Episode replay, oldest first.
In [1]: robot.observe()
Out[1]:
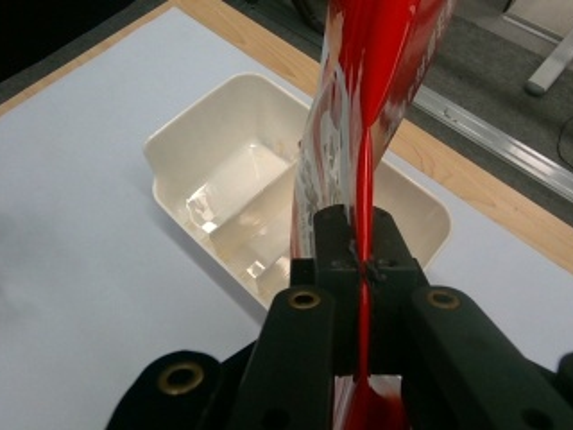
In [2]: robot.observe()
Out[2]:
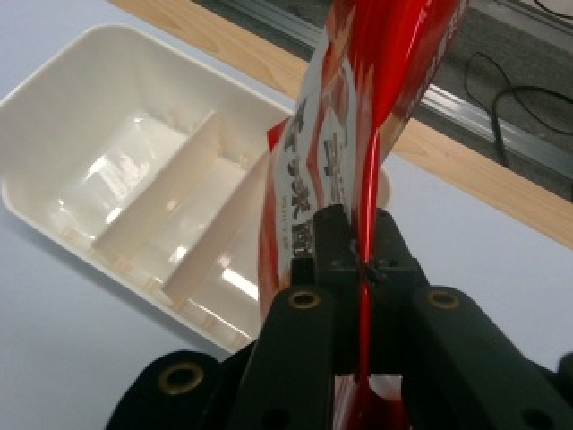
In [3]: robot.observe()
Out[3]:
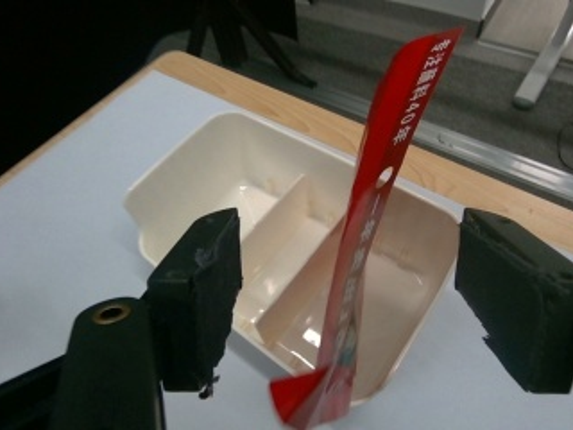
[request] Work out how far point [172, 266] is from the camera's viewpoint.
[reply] 2.9 in
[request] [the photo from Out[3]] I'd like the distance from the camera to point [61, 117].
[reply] 50.0 in
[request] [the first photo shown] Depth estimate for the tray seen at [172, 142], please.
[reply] 13.9 in
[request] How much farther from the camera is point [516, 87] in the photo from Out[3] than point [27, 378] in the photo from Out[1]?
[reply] 42.4 in
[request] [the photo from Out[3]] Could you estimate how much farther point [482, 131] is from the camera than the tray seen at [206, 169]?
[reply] 37.7 in
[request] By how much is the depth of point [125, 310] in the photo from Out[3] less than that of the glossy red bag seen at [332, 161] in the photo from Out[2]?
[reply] 1.8 in
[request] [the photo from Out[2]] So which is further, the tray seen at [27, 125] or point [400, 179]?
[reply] point [400, 179]
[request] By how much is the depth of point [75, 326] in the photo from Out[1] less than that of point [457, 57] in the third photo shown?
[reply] 46.7 in
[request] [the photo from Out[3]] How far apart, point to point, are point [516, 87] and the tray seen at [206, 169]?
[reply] 58.6 in
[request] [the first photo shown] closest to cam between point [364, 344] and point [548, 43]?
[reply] point [364, 344]
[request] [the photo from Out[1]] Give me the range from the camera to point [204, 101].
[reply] 14.0 in
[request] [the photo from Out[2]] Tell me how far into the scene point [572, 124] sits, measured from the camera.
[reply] 50.7 in
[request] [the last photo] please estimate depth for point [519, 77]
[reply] 56.8 in
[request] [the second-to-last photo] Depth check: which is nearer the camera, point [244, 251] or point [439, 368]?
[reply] point [439, 368]
